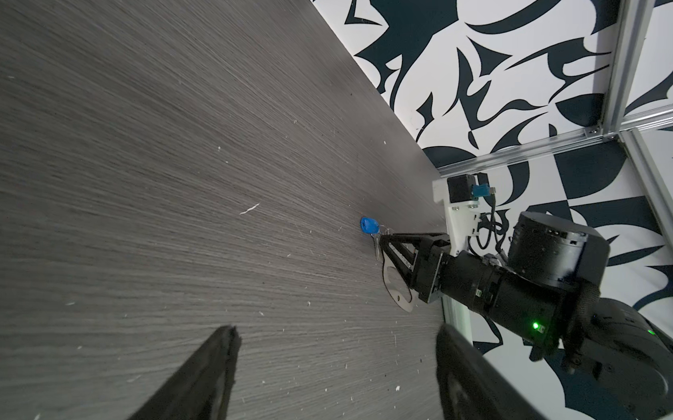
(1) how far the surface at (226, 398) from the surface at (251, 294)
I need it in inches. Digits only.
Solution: 6
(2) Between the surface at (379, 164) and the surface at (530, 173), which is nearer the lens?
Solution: surface at (379, 164)
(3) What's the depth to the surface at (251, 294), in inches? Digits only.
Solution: 9
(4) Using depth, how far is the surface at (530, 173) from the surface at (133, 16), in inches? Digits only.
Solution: 37
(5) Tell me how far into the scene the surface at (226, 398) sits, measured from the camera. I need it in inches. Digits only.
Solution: 4
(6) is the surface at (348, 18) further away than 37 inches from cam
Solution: Nope.
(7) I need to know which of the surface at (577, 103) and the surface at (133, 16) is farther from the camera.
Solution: surface at (577, 103)
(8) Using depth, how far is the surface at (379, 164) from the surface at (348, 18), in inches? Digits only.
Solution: 10
